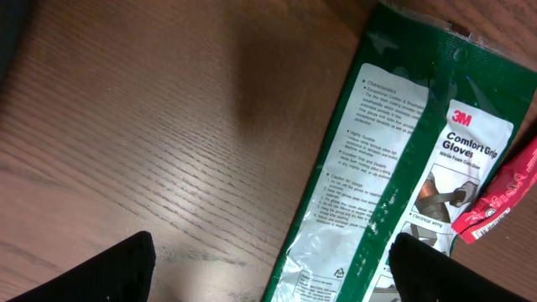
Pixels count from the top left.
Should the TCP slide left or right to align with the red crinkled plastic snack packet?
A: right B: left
A
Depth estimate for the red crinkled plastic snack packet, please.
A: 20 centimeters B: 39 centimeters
A
